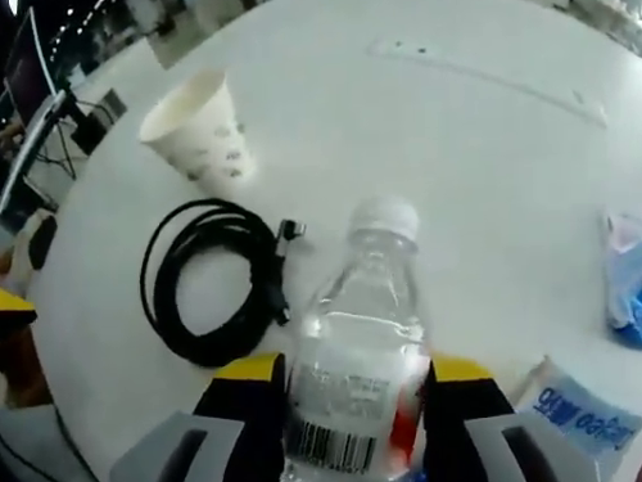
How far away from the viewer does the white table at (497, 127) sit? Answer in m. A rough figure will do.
approximately 0.17 m
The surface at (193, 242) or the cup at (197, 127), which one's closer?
the cup at (197, 127)
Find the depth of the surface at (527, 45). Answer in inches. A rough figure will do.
approximately 9 in
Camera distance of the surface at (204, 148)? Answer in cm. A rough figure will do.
approximately 16 cm
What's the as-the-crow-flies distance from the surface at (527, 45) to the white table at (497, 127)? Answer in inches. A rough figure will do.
approximately 10 in
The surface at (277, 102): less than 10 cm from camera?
no
